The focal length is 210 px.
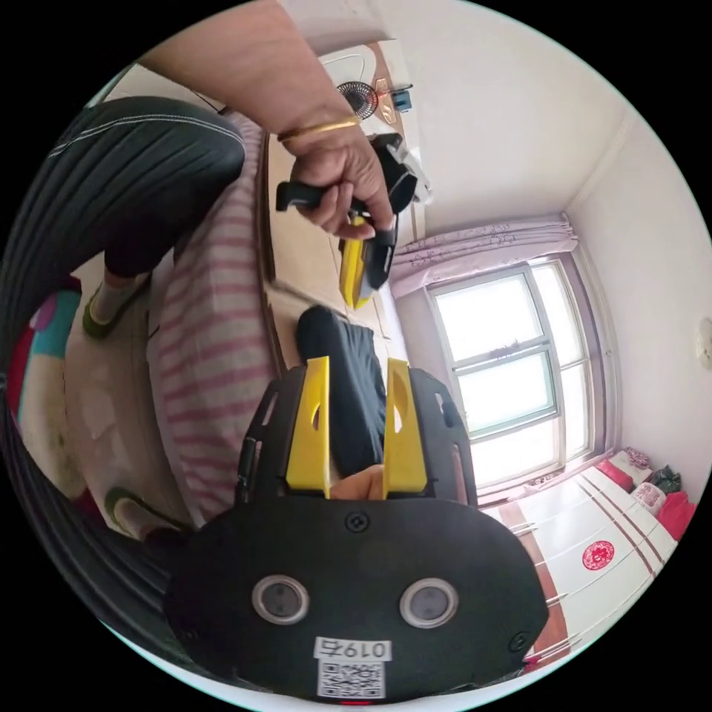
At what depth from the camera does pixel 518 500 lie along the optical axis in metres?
1.87

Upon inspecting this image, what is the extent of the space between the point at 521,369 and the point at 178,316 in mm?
3285

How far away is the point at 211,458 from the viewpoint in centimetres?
24.9

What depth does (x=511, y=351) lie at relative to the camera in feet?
7.69

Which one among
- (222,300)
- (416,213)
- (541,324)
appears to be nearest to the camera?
(222,300)

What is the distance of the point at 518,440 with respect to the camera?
2297 mm

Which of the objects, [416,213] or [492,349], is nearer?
[416,213]

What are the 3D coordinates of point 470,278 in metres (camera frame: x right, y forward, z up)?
(1.586, 2.492, 1.163)

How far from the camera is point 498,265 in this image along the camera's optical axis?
2078 millimetres

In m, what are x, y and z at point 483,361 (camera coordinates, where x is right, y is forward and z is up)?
(1.708, 2.472, 0.014)

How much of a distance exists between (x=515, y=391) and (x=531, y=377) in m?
0.31

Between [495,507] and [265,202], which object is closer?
[265,202]

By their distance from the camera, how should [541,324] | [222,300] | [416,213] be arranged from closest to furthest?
1. [222,300]
2. [416,213]
3. [541,324]

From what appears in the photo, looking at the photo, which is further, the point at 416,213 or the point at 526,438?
the point at 526,438

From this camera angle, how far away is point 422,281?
2326 mm

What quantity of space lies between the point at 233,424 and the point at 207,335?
123 mm

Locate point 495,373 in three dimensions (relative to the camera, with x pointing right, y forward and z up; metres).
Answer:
(1.886, 2.436, -0.146)

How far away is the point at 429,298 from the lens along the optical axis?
96.38 inches

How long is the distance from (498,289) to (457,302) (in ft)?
2.15

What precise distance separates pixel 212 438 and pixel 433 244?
9.190ft

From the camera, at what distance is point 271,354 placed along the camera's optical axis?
0.26m

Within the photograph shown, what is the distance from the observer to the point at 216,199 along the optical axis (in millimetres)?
247

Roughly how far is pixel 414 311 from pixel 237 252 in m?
2.44
